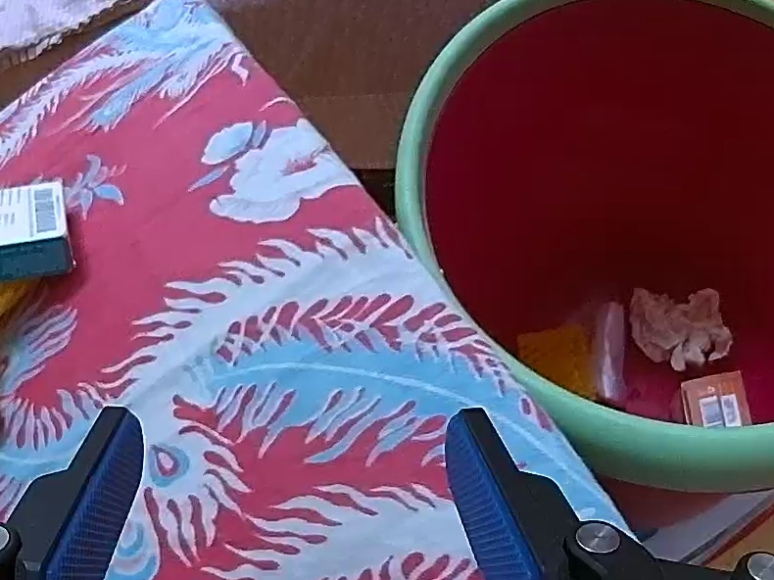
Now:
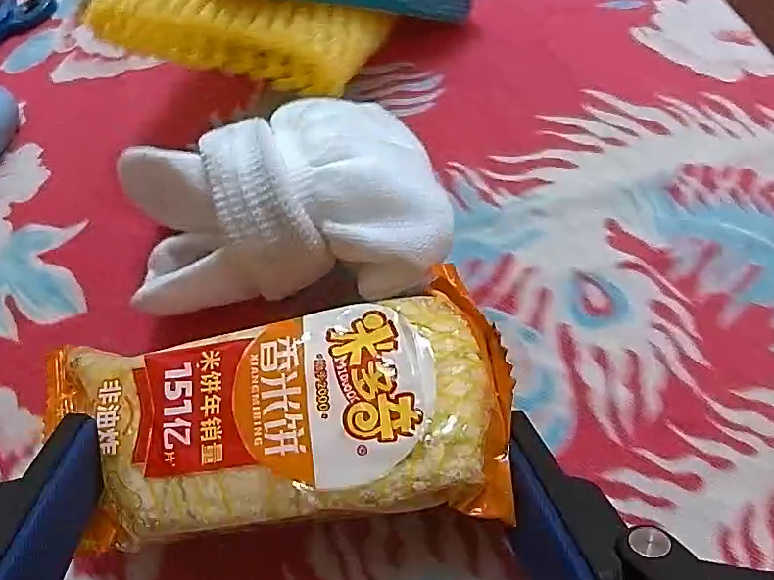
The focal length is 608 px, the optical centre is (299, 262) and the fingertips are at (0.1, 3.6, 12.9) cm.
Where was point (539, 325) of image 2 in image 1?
[134, 492]
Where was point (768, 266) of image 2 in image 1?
[302, 389]
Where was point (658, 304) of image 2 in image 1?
[210, 453]
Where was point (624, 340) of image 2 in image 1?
[187, 489]
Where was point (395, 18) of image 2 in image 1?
[18, 282]
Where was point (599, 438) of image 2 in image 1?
[176, 565]
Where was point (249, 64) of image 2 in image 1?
out of view
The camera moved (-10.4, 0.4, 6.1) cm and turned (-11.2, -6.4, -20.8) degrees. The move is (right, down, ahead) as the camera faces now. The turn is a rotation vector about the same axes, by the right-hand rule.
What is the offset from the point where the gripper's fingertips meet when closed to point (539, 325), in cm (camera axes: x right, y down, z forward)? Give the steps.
Match in image 1: (134, 492)
Lens distortion: too large to triangulate
Depth by eye: about 13.1 cm
Right of the camera: about 5.5 cm
Down from the camera: about 1.4 cm
Offset = (right, down, depth) - fingertips = (5.5, 1.4, 13.1) - (0.1, 3.6, 12.9) = (5.4, -2.2, 0.2) cm
Between the fingers? no
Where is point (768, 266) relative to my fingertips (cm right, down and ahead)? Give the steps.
Match in image 1: (302, 389)
Lens distortion: too large to triangulate
Depth by eye: about 11.8 cm
Right of the camera: about 11.7 cm
Down from the camera: about 0.1 cm
Offset = (right, down, depth) - fingertips = (11.7, 0.1, 11.8) - (0.1, 3.6, 12.9) = (11.6, -3.5, -1.1) cm
Between the fingers? no
